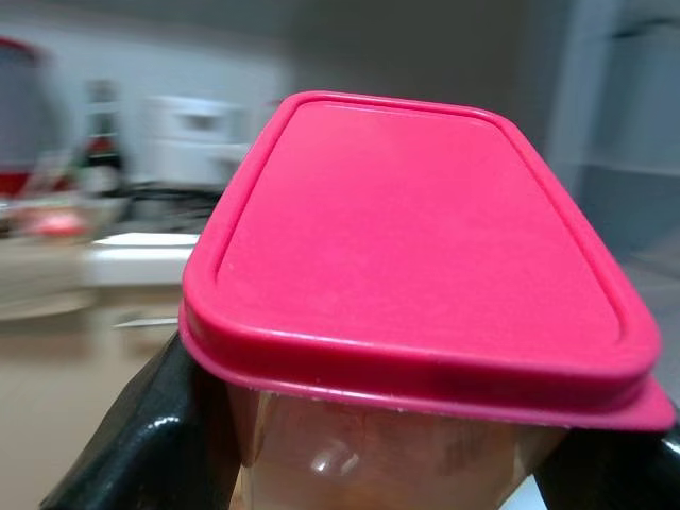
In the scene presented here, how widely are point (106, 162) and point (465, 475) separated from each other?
99.1cm

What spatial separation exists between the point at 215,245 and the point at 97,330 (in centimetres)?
58.5

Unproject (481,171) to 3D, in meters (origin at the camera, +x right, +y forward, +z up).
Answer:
(0.027, 0.082, 0.017)

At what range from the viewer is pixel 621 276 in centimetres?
6.2

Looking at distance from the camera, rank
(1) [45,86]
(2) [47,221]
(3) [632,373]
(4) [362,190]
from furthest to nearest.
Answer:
(1) [45,86] > (2) [47,221] > (4) [362,190] > (3) [632,373]

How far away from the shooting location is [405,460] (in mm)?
67

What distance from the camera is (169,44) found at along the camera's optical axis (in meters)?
0.938

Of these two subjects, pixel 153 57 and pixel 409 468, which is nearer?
pixel 409 468

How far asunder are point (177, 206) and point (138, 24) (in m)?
0.424

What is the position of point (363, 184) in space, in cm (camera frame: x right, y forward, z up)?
(0.4, 7.6, 1.3)

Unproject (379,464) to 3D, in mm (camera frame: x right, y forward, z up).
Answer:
(6, 69, -33)

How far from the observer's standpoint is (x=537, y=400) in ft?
0.177

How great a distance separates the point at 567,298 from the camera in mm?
59

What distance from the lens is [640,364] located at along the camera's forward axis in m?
0.054

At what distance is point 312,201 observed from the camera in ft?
0.232

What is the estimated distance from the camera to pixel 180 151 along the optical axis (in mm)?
823

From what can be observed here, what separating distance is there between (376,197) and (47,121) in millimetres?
992

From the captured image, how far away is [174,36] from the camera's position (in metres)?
0.936

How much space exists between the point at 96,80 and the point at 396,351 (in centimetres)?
109.2

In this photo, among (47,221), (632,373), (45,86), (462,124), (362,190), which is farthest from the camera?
(45,86)

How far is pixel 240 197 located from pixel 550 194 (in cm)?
5.3

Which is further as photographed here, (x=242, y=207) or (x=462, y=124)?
(x=462, y=124)
